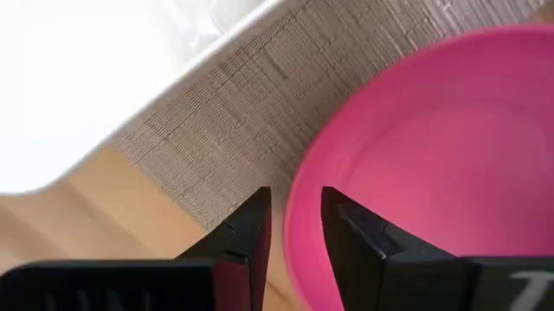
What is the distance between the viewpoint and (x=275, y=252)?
0.176 m

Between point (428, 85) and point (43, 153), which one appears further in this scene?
point (43, 153)

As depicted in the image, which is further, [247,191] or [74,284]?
[247,191]

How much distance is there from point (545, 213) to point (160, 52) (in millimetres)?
214

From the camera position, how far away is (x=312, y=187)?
0.140 meters

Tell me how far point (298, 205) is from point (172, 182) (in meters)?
0.074

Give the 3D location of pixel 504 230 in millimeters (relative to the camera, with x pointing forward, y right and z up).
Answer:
(152, 125, -41)

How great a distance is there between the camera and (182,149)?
15.4 centimetres

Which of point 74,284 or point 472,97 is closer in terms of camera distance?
point 74,284

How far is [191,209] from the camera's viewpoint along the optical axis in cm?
16.6

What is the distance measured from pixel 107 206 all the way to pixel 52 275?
152 mm

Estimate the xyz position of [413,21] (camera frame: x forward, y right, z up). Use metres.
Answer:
(0.133, 0.066, 0.064)

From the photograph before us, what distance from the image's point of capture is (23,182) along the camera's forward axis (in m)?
0.160

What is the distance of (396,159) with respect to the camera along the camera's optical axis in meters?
0.142

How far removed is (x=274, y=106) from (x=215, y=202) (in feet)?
0.215

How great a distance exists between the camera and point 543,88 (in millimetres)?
122

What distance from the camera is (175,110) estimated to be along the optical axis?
147mm
